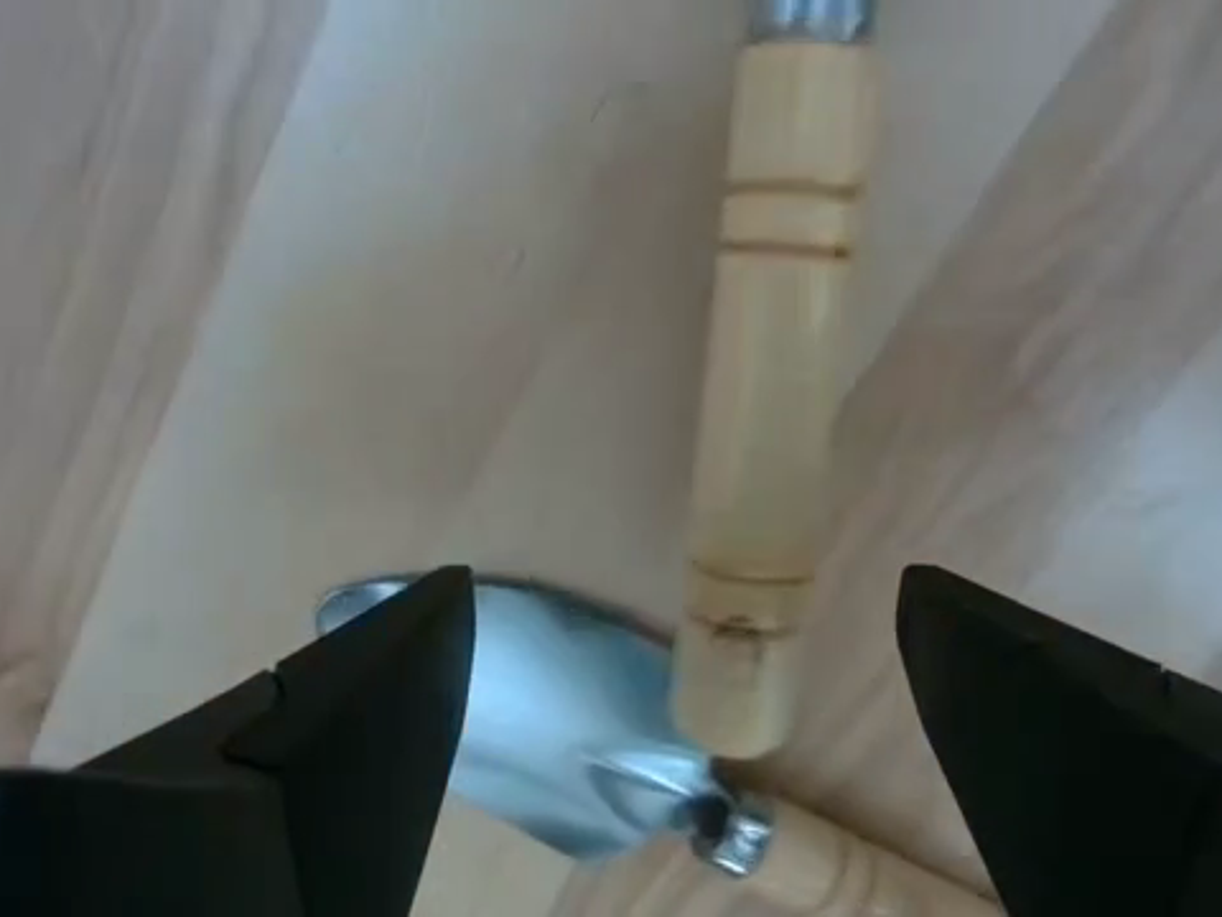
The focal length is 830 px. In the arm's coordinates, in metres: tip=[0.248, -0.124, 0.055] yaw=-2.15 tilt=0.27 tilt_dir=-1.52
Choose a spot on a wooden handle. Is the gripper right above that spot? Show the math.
Wooden handle: pixel (800, 128)
Where the gripper would land: (625, 530)
Error right in the picture ≈ 0.020 m
Error up in the picture ≈ 0.064 m
Picture right, in the arm's axes = (cos(yaw), sin(yaw)) = (cos(-2.15), sin(-2.15)) = (-0.547, -0.837)
Picture up, in the arm's axes = (-sin(yaw), cos(yaw)) = (0.837, -0.547)
Move = error right * picture right + error up * picture up = 0.020 * (-0.547, -0.837) + 0.064 * (0.837, -0.547) = (0.043, -0.052) m
New position = tip + move = (0.248, -0.124) + (0.043, -0.052) = (0.291, -0.176) m
Distance to move = sqrt(0.043^2 + (-0.052)^2) = 0.067 m
Lined up (within 0.02 m)? 0.067 >= 0.02, so no
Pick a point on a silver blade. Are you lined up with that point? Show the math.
Silver blade: pixel (579, 765)
Where the gripper would land: (625, 530)
Error right in the picture ≈ -0.008 m
Error up in the picture ≈ -0.046 m
Picture right, in the arm's axes = (cos(yaw), sin(yaw)) = (cos(-2.15), sin(-2.15)) = (-0.547, -0.837)
Picture up, in the arm's axes = (-sin(yaw), cos(yaw)) = (0.837, -0.547)
Move = error right * picture right + error up * picture up = -0.008 * (-0.547, -0.837) + (-0.046) * (0.837, -0.547) = (-0.034, 0.032) m
New position = tip + move = (0.248, -0.124) + (-0.034, 0.032) = (0.214, -0.092) m
Distance to move = sqrt((-0.034)^2 + 0.032^2) = 0.047 m
Lined up (within 0.02 m)? 0.047 >= 0.02, so no
